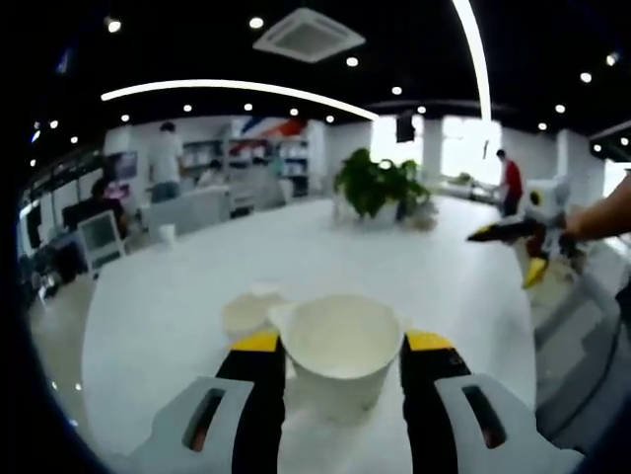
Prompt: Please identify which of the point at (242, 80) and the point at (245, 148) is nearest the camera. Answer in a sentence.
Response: The point at (242, 80) is the nearer one.

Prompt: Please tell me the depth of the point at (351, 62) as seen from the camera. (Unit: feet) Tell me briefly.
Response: Around 6.8 feet.

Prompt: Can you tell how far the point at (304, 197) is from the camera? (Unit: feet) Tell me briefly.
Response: Depth: 17.3 feet.

